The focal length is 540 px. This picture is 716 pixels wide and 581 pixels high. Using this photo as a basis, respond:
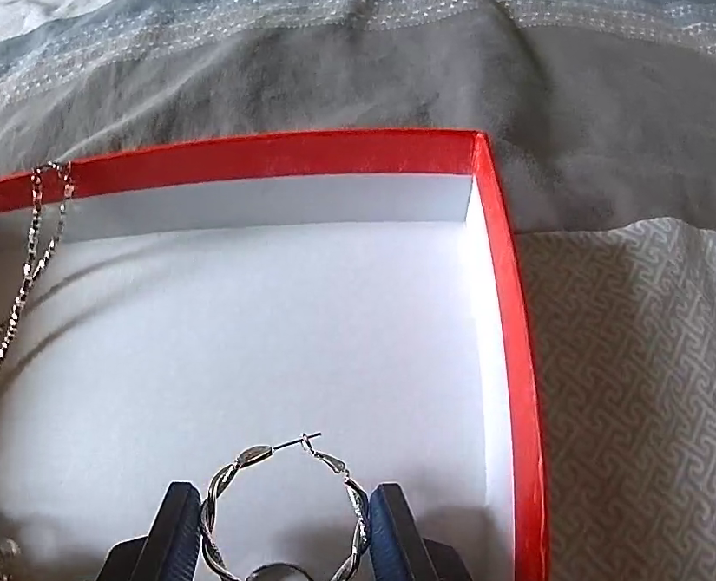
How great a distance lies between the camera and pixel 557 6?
28.4 cm

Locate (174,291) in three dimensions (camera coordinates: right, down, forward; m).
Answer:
(-0.058, 0.000, 0.163)

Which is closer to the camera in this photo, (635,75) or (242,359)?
(242,359)

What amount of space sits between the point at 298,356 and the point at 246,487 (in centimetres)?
4.0

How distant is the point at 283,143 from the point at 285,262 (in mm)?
39

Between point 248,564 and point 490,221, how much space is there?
4.22 inches

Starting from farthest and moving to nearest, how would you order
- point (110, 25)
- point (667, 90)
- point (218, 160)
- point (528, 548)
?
point (110, 25)
point (667, 90)
point (218, 160)
point (528, 548)

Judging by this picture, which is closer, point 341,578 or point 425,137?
point 341,578

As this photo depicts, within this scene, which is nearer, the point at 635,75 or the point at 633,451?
the point at 633,451

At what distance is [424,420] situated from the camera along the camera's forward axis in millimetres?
138

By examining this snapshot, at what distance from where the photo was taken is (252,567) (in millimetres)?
118

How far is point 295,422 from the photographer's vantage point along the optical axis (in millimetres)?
139

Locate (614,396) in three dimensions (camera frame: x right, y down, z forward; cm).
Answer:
(7.5, 2.8, 14.0)

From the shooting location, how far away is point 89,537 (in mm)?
121

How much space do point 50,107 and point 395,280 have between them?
0.689 feet

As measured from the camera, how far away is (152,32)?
10.80 inches

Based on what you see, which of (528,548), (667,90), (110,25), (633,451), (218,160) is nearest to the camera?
(528,548)

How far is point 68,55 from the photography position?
27.5 centimetres

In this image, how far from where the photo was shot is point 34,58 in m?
0.28

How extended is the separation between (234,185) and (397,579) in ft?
0.40

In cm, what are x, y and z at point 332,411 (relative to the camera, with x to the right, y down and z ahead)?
(-0.6, 3.2, 14.0)

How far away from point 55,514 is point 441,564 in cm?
10.9

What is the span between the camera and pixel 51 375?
0.490 ft
